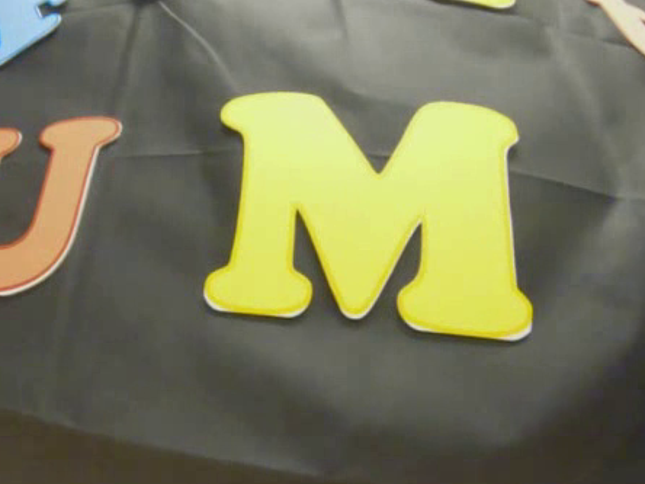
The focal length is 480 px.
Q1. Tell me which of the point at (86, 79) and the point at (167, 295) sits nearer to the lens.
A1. The point at (167, 295), it seems.

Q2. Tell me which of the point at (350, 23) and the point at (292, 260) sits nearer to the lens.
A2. The point at (292, 260), it seems.

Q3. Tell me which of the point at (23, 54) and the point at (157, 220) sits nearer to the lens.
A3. The point at (157, 220), it seems.

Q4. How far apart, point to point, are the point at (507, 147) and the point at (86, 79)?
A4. My estimate is 24.4 inches.

